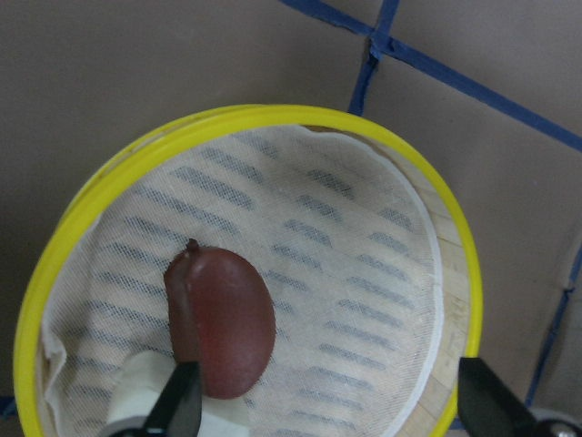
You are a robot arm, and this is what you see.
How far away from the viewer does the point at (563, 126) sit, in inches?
12.2

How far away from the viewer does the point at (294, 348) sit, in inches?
9.2

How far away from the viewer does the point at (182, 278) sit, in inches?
7.6

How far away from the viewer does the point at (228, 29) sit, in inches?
8.3

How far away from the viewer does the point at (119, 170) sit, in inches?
5.9

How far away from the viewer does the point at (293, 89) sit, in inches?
9.0

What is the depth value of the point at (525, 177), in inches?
12.1

